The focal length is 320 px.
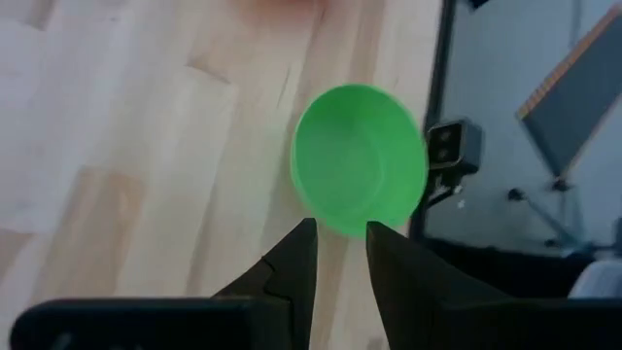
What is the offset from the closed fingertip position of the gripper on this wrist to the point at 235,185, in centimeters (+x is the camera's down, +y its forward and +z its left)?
(-1.4, 14.1, 7.2)

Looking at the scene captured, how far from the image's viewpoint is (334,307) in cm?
27.6

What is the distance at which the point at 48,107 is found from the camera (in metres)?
0.208

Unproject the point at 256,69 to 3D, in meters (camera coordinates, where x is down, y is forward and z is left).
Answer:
(-0.092, 0.265, 0.049)

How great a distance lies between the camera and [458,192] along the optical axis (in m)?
0.337

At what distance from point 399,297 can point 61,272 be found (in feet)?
0.749

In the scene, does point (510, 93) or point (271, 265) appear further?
point (510, 93)

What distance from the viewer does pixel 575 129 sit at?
17.19 inches

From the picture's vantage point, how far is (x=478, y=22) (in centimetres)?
37.5

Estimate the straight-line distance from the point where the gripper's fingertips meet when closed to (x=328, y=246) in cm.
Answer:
17.3

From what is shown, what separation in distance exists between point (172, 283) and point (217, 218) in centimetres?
5.6

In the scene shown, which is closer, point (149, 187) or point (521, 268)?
point (149, 187)

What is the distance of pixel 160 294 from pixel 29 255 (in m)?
0.083

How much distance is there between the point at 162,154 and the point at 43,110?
7.7 cm

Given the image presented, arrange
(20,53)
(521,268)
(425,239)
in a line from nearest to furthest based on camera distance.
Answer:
1. (20,53)
2. (425,239)
3. (521,268)

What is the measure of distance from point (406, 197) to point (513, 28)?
0.992ft

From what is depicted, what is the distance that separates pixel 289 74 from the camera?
0.907 feet

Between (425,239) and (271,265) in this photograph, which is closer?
(271,265)

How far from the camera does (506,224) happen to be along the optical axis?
367mm

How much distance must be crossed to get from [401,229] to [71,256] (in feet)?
0.875

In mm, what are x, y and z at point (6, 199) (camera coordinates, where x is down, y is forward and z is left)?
(13, 196, 193)

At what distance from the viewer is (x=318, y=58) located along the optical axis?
289 mm

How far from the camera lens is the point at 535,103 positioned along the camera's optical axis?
1.329ft

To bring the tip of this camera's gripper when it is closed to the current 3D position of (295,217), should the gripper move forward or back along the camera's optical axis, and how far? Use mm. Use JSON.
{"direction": "forward", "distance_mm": 159}

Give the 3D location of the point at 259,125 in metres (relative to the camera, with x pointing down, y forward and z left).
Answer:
(-0.044, 0.262, 0.046)

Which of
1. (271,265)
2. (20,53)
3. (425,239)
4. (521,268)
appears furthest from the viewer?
(521,268)

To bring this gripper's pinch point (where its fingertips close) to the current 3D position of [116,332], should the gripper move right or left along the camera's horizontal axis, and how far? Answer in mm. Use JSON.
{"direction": "left", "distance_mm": 33}
